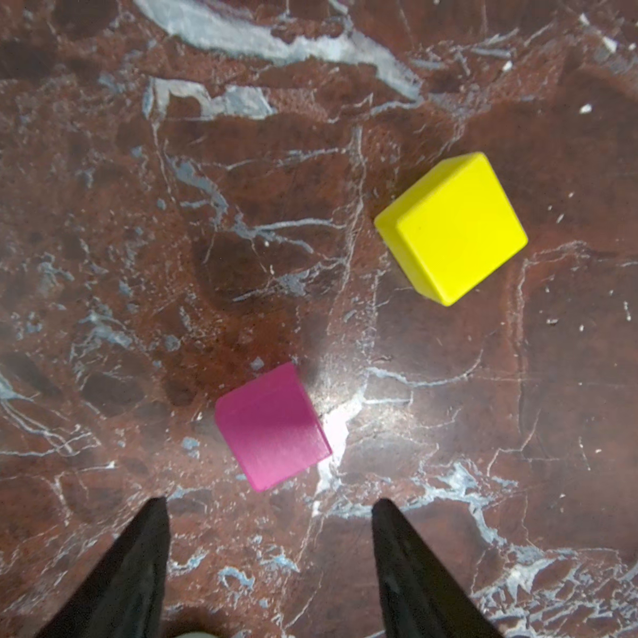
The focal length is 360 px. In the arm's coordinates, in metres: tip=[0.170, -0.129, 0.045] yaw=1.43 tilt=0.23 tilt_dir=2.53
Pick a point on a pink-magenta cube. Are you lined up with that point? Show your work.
Pink-magenta cube: at (267, 419)
Where the gripper would land: (262, 459)
Error right in the picture: about 0.002 m
Error up in the picture: about 0.013 m
Picture right, in the arm's axes = (cos(yaw), sin(yaw)) = (cos(1.43), sin(1.43)) = (0.140, 0.990)
Picture up, in the arm's axes = (-sin(yaw), cos(yaw)) = (-0.990, 0.140)
Move = error right * picture right + error up * picture up = 0.002 * (0.140, 0.990) + 0.013 * (-0.990, 0.140) = (-0.013, 0.004) m
Target = tip + move = (0.170, -0.129) + (-0.013, 0.004) = (0.157, -0.125) m
Length of the move = sqrt((-0.013)^2 + 0.004^2) = 0.014 m
Lined up (within 0.02 m)? 0.014 < 0.02, so yes
